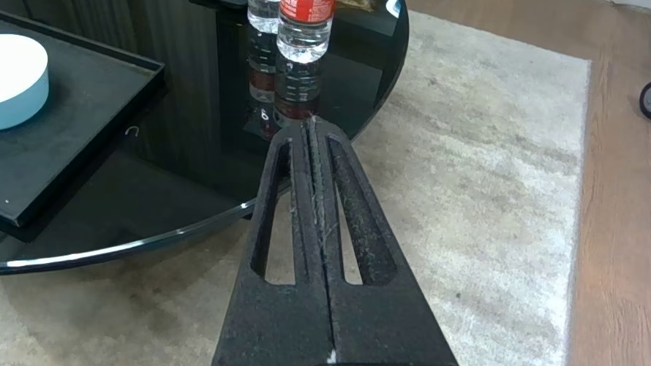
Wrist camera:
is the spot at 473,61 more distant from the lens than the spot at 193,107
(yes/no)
yes
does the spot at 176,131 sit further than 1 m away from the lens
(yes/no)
no
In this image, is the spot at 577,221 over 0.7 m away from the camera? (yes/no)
yes
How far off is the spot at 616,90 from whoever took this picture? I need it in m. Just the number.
1.39
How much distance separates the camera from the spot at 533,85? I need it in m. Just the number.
1.34
